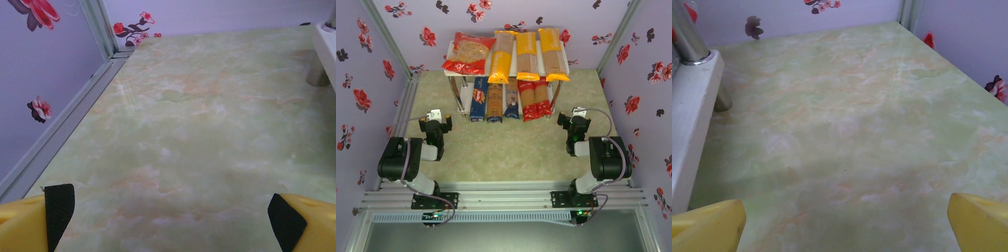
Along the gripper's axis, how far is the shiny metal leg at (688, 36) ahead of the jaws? 141 mm
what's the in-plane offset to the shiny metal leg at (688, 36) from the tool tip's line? 148 mm to the left; 69 mm up
